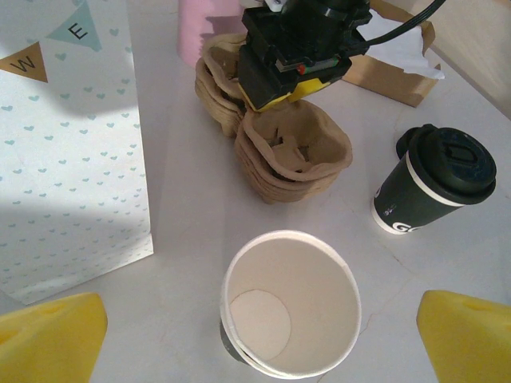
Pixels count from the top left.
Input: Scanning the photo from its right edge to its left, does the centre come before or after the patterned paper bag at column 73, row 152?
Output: before
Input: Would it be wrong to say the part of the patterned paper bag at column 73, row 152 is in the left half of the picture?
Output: no
